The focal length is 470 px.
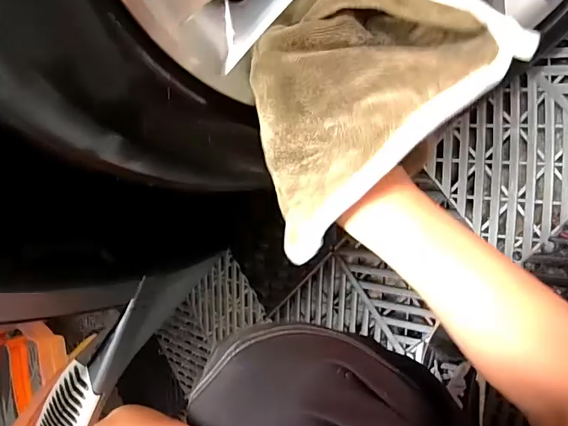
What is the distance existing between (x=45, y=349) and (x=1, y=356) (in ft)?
0.64

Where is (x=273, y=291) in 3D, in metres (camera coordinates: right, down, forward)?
(-0.020, 0.142, 0.836)

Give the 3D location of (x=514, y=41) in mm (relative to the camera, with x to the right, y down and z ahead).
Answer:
(139, -104, 244)

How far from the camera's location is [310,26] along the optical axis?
0.802ft

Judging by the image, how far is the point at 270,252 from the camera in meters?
0.82

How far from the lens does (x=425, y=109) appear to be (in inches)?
9.64

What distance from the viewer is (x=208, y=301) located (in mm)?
941

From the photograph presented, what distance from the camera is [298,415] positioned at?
239 millimetres

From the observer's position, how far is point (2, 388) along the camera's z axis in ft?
3.06

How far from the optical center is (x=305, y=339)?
0.901 feet

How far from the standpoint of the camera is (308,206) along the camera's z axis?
290 millimetres

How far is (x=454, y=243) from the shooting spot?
0.939ft

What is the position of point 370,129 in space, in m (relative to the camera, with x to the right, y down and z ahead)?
(0.048, -0.046, 0.253)
